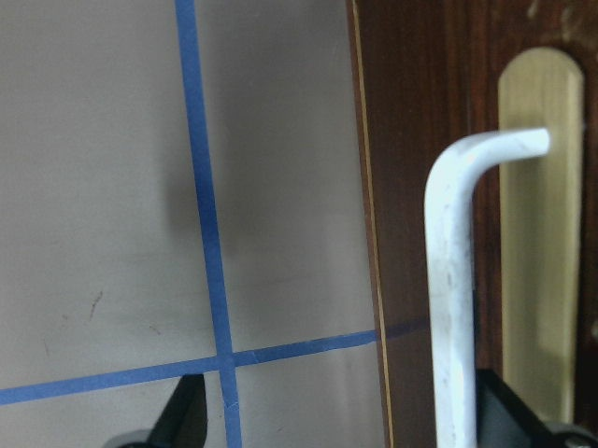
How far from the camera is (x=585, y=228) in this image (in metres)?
0.13

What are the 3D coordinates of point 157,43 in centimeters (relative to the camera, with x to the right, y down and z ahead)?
(-8.4, -10.2, 24.6)

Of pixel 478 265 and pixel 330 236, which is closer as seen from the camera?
pixel 478 265

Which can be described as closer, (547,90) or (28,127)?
(547,90)

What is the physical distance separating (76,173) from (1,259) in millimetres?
67

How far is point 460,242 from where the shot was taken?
5.07 inches

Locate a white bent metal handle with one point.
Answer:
(448, 308)

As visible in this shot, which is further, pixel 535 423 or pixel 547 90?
pixel 547 90

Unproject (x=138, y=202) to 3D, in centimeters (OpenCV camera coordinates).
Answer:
(-10.1, -1.3, 26.3)

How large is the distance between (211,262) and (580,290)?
207mm

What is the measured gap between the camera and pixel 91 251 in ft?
0.87

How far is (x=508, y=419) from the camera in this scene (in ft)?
0.38

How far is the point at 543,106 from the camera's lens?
0.13 m

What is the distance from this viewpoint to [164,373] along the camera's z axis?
289 millimetres

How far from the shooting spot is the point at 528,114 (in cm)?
13.9

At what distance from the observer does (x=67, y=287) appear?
0.27 meters

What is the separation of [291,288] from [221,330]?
0.05 m

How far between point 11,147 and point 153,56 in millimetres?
93
